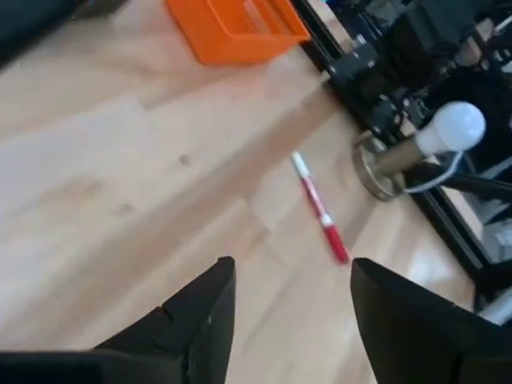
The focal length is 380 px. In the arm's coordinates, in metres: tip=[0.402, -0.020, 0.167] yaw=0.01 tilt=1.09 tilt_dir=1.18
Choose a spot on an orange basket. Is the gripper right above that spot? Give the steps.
Orange basket: pixel (218, 34)
Going straight down, the gripper lands at: (106, 376)
Offset right in the image ≈ 0.015 m
Offset up in the image ≈ 0.296 m
Image right, in the arm's axes = (cos(yaw), sin(yaw)) = (cos(0.01), sin(0.01)) = (1.000, 0.010)
Image up, in the arm's axes = (-sin(yaw), cos(yaw)) = (-0.010, 1.000)
Move = offset right × image right + offset up × image up = 0.015 × (1.000, 0.010) + 0.296 × (-0.010, 1.000) = (0.012, 0.296) m
New position = tip + move = (0.402, -0.020) + (0.012, 0.296) = (0.414, 0.276) m
Distance to move = √(0.012² + 0.296²) = 0.296 m
Lined up (within 0.02 m)? 0.296 ≥ 0.02, so no
